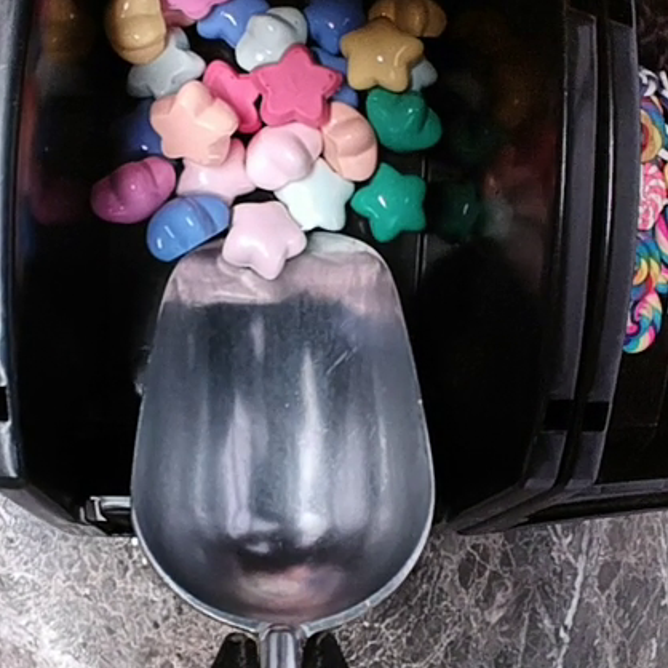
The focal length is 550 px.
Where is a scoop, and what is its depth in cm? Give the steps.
Location: (282, 485)
Endpoints: (132, 514), (431, 481)
Span in pixels = sqrt((431 - 132)**2 + (514 - 481)**2) = 301 px
Physical span ~ 5.7 cm
Distance from the camera = focal length * physical span / span in pixels = 550 * 5.7 / 301 = 10.4 cm
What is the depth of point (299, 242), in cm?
14.3
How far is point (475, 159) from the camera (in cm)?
12.7
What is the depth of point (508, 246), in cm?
11.4
